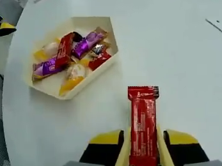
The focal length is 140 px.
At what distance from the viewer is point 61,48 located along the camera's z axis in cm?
25.1

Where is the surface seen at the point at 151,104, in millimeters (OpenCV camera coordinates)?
(45, 25, 146)

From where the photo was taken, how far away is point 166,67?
0.22m

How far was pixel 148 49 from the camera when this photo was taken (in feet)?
0.80

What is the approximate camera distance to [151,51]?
24.0 cm

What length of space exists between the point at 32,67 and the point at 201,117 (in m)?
0.33

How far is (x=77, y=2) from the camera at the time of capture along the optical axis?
17.18 inches

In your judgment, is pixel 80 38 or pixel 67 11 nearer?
pixel 80 38

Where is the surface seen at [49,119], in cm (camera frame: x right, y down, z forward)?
(-11.1, 6.3, 21.5)

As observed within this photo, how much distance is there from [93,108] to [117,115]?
41 mm

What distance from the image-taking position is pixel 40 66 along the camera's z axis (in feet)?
0.79

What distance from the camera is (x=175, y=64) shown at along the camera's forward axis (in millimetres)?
215

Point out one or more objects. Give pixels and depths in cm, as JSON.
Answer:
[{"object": "red snack bar", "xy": [142, 126], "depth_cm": 13.4}, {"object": "white table", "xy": [198, 33], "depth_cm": 24.2}]

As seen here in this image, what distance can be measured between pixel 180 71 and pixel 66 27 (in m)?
0.29

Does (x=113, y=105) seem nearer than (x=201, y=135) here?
No

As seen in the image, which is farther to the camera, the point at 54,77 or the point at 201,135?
the point at 54,77

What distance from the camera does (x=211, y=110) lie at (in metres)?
0.16

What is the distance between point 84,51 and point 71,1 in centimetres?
35.4
